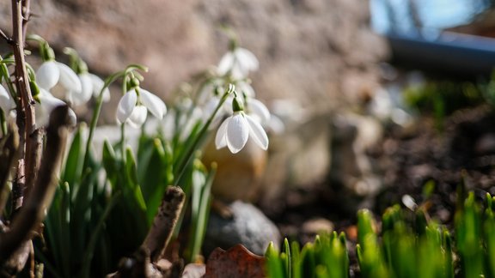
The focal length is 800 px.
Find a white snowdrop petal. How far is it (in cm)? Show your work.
Position in the image: (237, 133)
Edge pixels: (235, 153), (239, 112)
Size in the image = √((239 - 235)² + (153 - 112)²) = 41 px
Physical size ≈ 2.0 cm
Depth = focal length × physical size / size in the image = 800 × 2.0 / 41 = 39.0 cm
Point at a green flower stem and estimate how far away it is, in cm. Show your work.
Position in the image: (198, 139)
Edge pixels: (174, 184), (230, 87)
Size in the image = √((230 - 174)² + (184 - 87)²) = 112 px
Physical size ≈ 6.2 cm
Depth = focal length × physical size / size in the image = 800 × 6.2 / 112 = 44.3 cm
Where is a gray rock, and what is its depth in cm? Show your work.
Position in the image: (241, 229)
Edge pixels: (206, 231), (277, 228)
Size in the image = √((277 - 206)² + (231 - 228)²) = 71 px
Physical size ≈ 4.8 cm
Depth = focal length × physical size / size in the image = 800 × 4.8 / 71 = 54.1 cm
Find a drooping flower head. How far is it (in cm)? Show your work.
Position in the image: (240, 130)
Edge pixels: (218, 129), (265, 132)
Size in the image = √((265 - 218)² + (132 - 129)²) = 47 px
Physical size ≈ 2.4 cm
Depth = focal length × physical size / size in the image = 800 × 2.4 / 47 = 40.9 cm
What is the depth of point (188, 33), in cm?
74.1
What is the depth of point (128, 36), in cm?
66.7
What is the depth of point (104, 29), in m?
0.645
